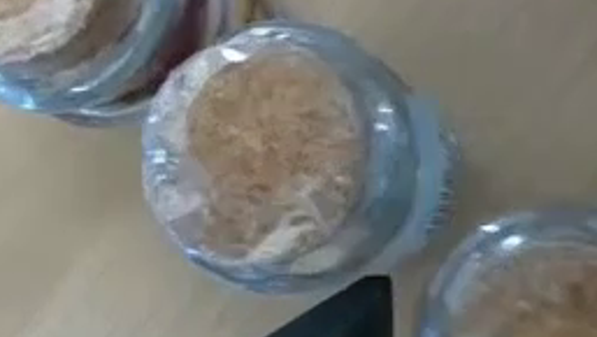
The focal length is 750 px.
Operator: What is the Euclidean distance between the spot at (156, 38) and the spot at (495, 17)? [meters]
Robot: The distance separating the spot at (156, 38) and the spot at (495, 17) is roughly 0.071 meters.
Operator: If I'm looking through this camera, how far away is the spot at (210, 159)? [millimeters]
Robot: Along the camera's viewing axis, the spot at (210, 159) is 105 millimeters out.
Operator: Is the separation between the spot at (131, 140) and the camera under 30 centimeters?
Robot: Yes.
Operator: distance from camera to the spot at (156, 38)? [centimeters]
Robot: From the viewpoint of this photo, the spot at (156, 38) is 11.7 centimeters away.
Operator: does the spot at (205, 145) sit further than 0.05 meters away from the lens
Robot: Yes.
